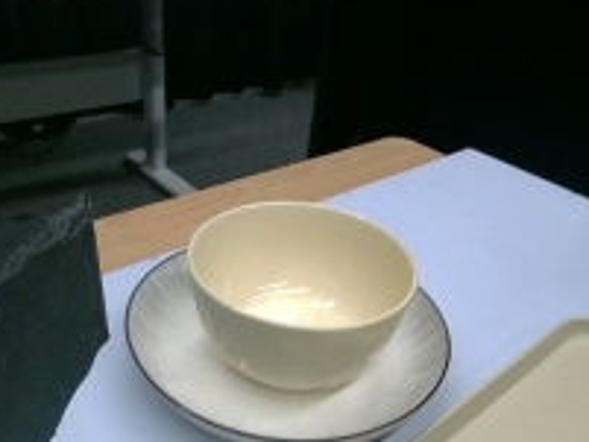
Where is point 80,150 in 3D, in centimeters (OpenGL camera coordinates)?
(-72.4, 23.6, -221.7)

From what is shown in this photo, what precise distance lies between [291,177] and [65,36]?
5.715 feet

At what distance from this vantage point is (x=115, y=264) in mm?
480

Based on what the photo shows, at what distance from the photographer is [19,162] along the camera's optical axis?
2099 millimetres

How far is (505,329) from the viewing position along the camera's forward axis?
0.42m

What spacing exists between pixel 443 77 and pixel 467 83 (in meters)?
0.06

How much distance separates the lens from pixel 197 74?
257.4 cm

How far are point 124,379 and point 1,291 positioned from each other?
29.3 centimetres

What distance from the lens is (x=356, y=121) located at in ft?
4.90

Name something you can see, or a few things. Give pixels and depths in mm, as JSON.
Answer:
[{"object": "bowl", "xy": [303, 291], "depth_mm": 399}]

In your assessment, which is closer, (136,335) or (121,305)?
(136,335)

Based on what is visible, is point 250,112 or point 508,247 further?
point 250,112

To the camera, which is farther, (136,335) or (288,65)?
(288,65)

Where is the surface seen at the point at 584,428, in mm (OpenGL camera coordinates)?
(162, -116, -340)

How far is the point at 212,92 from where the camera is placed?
2.66m

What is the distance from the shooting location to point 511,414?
13.59 inches

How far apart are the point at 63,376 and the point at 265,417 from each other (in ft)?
0.82

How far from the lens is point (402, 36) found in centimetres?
127.3
